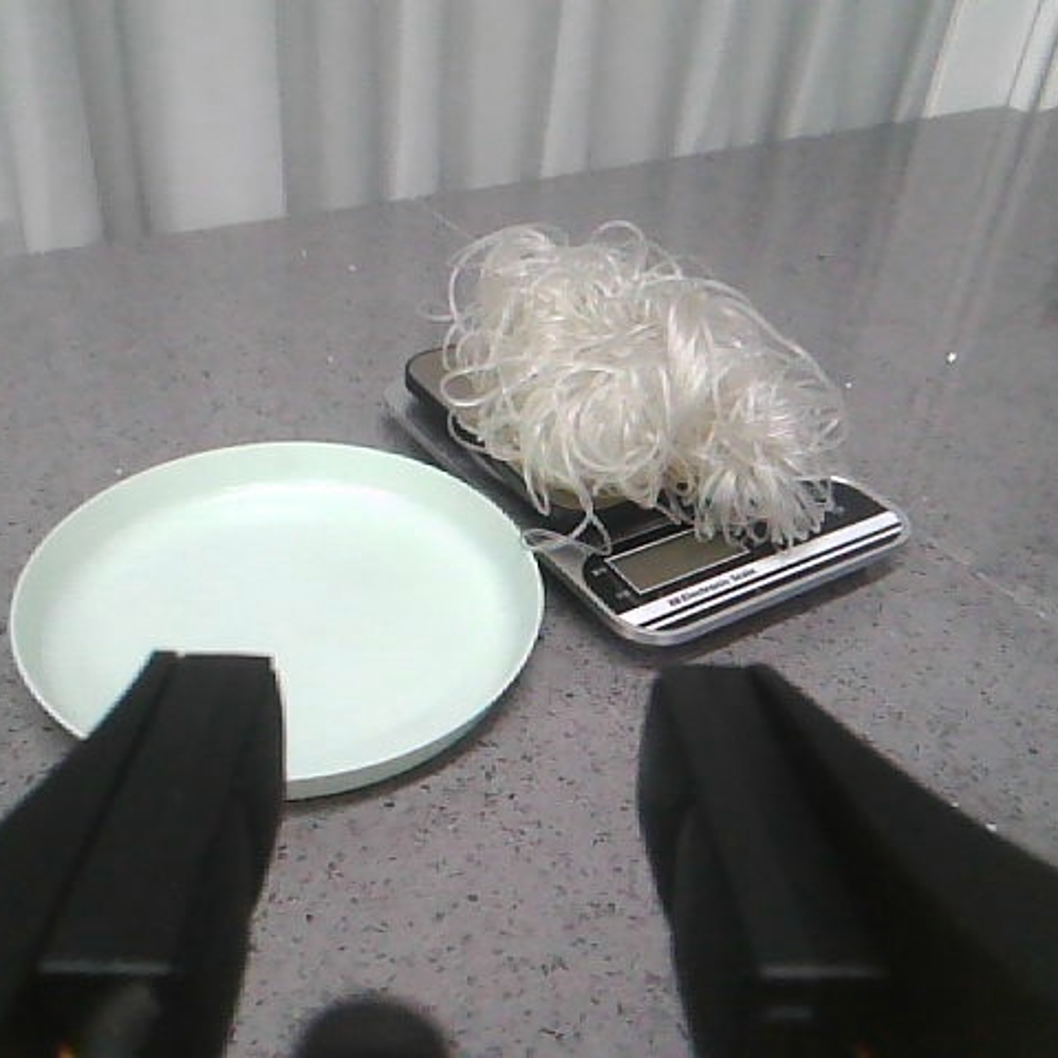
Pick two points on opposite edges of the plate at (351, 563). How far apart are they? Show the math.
Actual size ≈ 18.2 cm
Opposite edges: (45, 539), (515, 676)
Size in pixels = √((515 - 45)² + (676 - 539)²) = 490 px
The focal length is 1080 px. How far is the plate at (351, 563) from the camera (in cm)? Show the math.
Distance from the camera = focal length · actual size / size in pixels = 1080 · 18.2 / 490 = 40.1 cm
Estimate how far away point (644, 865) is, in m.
0.318
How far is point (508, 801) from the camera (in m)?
0.334
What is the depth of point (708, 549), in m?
0.416
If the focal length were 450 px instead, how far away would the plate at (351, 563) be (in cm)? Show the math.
Distance from the camera = focal length · actual size / size in pixels = 450 · 18.2 / 490 = 16.7 cm
